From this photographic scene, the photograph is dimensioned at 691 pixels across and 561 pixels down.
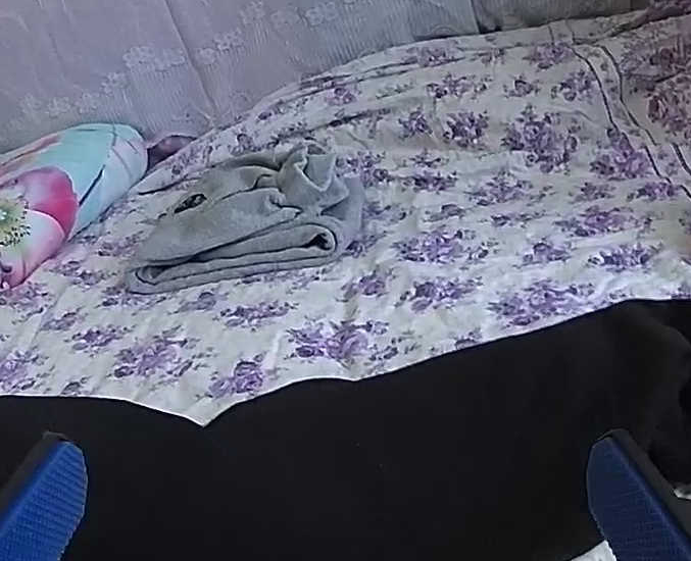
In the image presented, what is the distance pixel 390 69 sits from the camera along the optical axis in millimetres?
879

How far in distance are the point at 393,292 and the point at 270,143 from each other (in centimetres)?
43.8

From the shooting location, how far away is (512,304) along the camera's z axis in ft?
1.537

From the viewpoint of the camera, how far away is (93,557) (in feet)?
0.860

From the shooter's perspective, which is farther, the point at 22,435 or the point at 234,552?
the point at 22,435

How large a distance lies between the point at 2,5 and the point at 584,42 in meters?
0.983

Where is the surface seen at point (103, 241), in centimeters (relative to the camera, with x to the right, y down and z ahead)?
(-33.1, -5.2, 81.5)

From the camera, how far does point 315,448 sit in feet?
0.950

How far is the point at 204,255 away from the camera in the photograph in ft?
2.098

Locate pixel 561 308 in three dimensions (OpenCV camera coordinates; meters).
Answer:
(0.158, 0.021, 0.441)

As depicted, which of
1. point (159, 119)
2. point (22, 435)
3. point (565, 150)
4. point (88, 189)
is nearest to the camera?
point (22, 435)

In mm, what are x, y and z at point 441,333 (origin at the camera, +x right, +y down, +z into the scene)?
(70, 38, 453)

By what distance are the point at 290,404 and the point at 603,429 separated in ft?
0.496

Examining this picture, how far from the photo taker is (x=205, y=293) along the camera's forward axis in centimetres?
60.8

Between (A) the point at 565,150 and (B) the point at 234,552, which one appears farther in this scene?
(A) the point at 565,150

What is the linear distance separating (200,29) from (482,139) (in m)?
0.501

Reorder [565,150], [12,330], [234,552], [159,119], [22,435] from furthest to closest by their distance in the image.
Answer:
1. [159,119]
2. [565,150]
3. [12,330]
4. [22,435]
5. [234,552]

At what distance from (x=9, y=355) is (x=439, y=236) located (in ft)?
1.461

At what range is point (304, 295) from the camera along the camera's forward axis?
21.69 inches

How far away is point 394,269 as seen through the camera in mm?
562

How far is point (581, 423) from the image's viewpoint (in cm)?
27.2

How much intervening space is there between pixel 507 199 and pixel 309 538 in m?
0.511

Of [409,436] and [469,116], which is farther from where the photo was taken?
[469,116]
